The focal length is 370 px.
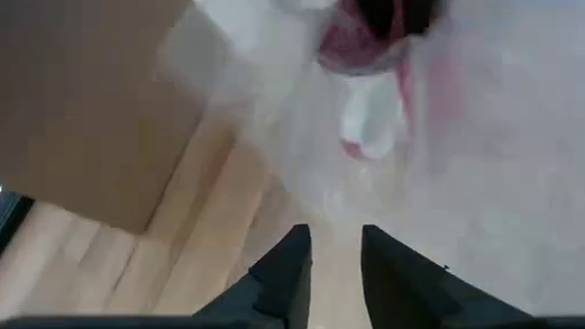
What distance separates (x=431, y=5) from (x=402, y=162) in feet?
0.40

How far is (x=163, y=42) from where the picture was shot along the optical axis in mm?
398

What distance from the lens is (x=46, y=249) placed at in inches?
18.89

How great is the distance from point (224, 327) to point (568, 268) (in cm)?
25.0

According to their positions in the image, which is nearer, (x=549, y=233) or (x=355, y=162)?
(x=549, y=233)

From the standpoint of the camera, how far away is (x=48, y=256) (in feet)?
1.54

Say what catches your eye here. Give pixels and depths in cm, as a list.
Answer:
- mug [359, 47]: 23.6 cm

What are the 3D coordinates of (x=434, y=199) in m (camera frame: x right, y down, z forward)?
(0.106, 0.026, 0.271)

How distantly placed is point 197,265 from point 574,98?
13.30 inches

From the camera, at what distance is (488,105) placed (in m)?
0.28

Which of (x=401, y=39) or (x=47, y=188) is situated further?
(x=47, y=188)

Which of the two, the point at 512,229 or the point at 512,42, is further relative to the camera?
the point at 512,42

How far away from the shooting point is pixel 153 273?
0.37m

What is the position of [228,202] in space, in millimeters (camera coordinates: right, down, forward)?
(-64, 38, 370)

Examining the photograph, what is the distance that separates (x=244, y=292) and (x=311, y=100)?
1.081ft

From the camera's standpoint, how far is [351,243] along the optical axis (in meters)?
0.29

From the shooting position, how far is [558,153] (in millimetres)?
244

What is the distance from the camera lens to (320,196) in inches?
12.65
